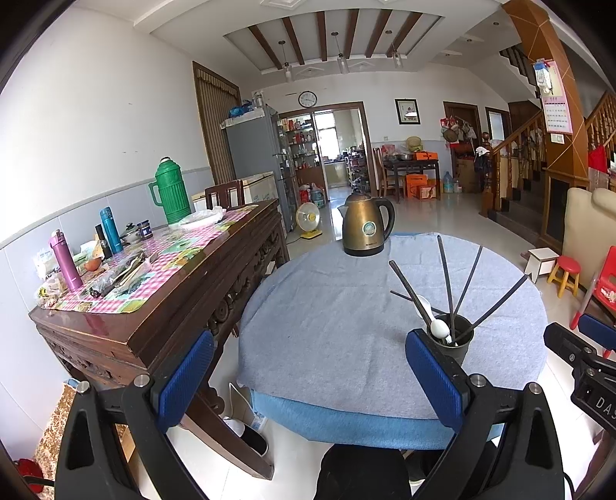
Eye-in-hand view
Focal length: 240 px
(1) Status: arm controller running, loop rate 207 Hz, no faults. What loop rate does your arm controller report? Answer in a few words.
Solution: 207 Hz
(2) does point x=149, y=205 exceed 2m in distance from the camera
Solution: no
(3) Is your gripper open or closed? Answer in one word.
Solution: Open
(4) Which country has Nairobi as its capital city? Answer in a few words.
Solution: Kenya
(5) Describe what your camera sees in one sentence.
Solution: A home interior with a round table covered by a grey-blue cloth, holding a metal kettle and a dark cup of utensils, beside a dark carved wooden sideboard with bottles on it, and a staircase in the background.
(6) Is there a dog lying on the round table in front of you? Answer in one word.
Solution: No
(7) Are the camera and point x=279, y=221 separated by more than 0.5m?
Solution: yes
